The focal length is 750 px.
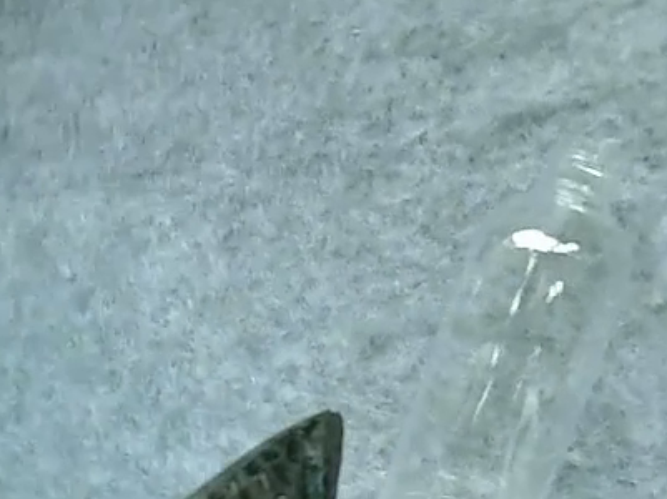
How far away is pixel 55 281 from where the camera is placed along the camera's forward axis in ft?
1.046

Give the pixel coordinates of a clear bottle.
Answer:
[508,396]

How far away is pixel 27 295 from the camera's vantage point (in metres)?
0.329

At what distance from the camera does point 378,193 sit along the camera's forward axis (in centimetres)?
23.8

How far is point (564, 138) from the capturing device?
0.675ft

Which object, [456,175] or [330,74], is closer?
[456,175]

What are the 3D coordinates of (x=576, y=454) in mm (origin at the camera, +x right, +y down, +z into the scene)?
(67, 57, 200)

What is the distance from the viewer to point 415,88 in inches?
9.14

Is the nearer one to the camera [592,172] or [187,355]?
[592,172]

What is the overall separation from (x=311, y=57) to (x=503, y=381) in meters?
0.123

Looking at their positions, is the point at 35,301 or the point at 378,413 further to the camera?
the point at 35,301

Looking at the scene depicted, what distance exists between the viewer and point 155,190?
29.0 centimetres

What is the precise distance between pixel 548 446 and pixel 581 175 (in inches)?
3.01

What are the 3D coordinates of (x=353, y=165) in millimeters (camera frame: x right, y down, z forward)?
(7, -27, 243)

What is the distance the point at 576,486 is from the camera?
20.0cm

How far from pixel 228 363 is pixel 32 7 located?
0.177 meters

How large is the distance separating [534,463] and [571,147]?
90 millimetres

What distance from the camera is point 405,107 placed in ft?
0.767
